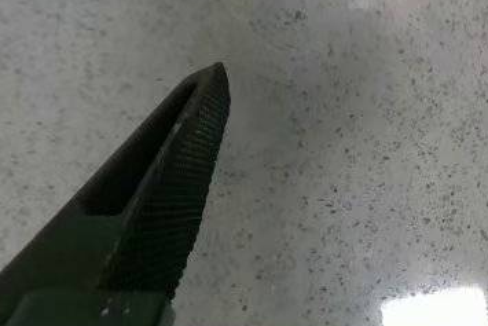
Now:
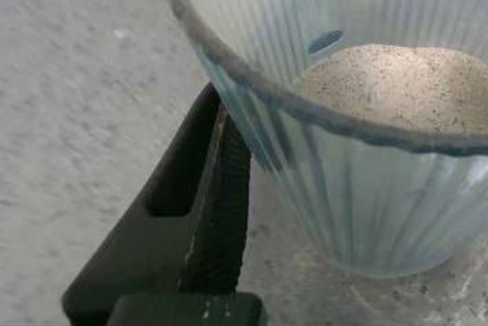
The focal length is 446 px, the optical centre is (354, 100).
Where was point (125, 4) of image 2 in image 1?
out of view
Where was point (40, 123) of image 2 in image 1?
out of view
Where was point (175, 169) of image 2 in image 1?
on the gripper
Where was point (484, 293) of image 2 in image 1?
out of view
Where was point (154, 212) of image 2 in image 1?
on the gripper
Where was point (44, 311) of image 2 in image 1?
out of view
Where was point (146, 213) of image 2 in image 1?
on the gripper
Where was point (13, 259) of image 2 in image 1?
out of view
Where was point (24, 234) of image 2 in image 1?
out of view
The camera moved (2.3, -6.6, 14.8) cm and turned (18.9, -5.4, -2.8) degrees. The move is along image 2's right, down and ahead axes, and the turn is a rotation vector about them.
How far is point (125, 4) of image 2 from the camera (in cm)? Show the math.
Same point in image 1: out of view, so can't triangulate
Estimated depth ≈ 25.8 cm
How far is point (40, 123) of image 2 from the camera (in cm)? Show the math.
Same point in image 1: out of view, so can't triangulate
Estimated depth ≈ 22.2 cm
